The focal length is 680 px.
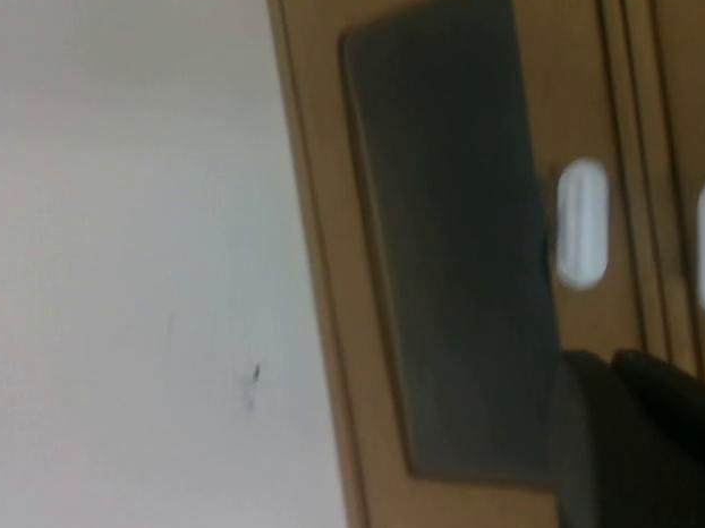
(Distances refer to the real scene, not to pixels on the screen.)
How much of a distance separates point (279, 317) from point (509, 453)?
10.9cm

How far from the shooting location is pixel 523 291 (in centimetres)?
24.9

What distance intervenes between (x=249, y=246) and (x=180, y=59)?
0.08 metres

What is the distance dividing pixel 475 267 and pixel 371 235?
5.1 cm

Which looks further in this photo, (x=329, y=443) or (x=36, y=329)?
(x=329, y=443)

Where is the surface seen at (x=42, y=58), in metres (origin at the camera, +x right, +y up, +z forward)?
(-0.100, 0.067, 0.223)

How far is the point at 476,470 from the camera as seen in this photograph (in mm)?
267

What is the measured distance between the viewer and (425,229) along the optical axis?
27.4 centimetres

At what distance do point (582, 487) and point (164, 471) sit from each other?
0.657ft

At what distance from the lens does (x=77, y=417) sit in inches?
8.55

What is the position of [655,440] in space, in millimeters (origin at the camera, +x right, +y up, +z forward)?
(35, -20, 80)

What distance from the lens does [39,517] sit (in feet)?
0.67

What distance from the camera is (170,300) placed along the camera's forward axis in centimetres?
25.1

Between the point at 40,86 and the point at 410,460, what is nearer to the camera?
the point at 40,86

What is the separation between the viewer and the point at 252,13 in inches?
12.04

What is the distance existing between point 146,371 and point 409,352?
105 mm

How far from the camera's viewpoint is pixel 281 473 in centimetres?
28.5

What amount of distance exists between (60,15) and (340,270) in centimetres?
14.5

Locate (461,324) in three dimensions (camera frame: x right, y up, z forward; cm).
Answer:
(4.3, -2.4, 26.7)

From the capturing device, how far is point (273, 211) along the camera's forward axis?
0.985ft

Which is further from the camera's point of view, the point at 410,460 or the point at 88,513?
the point at 410,460
